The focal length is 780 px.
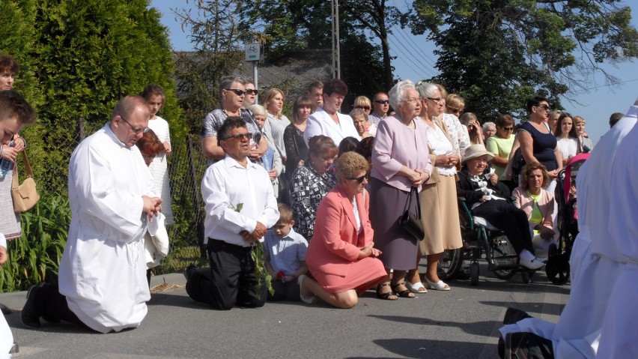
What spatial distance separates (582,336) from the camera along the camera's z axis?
4.65 meters

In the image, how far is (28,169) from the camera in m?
7.04

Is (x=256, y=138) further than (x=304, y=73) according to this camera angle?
No

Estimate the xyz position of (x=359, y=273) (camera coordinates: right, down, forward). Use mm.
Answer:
(389, 908, 7539)

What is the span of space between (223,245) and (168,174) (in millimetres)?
3094

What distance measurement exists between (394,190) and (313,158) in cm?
100

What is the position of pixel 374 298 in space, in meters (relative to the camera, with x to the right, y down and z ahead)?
(0.58, 1.24, 8.09)

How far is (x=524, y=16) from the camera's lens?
114ft

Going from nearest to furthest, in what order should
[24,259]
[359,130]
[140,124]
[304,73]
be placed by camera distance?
1. [140,124]
2. [24,259]
3. [359,130]
4. [304,73]

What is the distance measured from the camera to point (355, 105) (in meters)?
10.7

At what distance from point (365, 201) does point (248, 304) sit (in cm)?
161

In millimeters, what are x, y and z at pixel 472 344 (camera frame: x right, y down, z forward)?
(1191, 1275, 6016)

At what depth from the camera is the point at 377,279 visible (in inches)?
301

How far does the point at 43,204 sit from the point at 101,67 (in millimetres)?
1838

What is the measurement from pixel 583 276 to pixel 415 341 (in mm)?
1804

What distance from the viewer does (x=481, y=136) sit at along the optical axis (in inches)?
444

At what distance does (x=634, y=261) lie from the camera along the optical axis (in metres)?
3.86

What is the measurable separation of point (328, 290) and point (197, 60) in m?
10.7

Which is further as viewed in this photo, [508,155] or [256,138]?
[508,155]

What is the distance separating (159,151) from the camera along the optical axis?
26.3ft

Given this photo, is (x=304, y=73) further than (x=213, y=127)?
Yes

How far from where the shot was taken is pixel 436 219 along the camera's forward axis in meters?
8.47

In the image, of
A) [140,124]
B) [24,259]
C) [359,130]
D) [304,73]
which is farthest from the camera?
[304,73]
